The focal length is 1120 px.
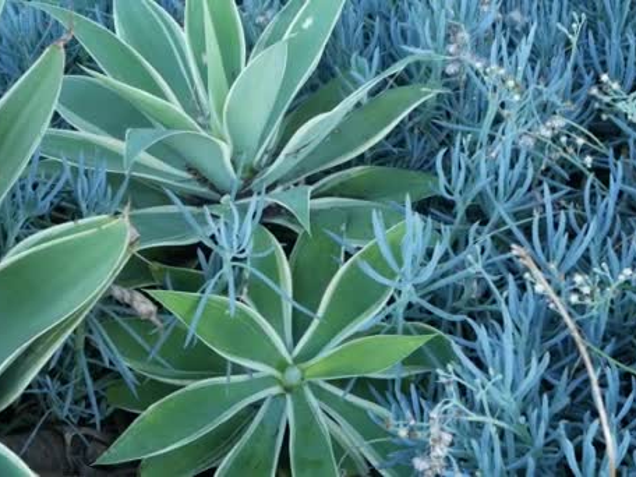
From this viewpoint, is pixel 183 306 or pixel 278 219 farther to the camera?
pixel 278 219

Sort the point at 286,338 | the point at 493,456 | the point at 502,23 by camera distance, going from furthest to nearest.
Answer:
the point at 502,23 > the point at 286,338 > the point at 493,456

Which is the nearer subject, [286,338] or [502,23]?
[286,338]

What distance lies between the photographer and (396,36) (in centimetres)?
157

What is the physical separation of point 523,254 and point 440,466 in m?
0.20

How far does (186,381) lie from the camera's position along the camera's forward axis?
128 centimetres

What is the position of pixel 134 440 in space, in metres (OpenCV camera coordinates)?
(-0.20, 0.22, 1.20)

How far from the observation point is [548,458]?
3.49 feet

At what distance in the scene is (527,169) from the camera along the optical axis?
50.4 inches

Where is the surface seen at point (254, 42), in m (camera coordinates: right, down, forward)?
(-0.09, -0.29, 1.66)

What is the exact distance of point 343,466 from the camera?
4.13 ft

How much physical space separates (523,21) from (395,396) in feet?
1.93

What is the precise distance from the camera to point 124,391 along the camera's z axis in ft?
4.32

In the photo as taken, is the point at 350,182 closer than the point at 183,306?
No

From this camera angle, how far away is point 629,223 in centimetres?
130

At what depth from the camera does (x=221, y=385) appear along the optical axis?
123 centimetres

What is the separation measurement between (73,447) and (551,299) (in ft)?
2.08

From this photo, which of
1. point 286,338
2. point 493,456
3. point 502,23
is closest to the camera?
point 493,456

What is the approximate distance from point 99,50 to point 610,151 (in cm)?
67

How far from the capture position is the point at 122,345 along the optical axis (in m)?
1.28

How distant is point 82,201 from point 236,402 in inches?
11.4

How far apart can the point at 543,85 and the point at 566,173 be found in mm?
114

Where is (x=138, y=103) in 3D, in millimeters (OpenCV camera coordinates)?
(-213, -160, 1334)
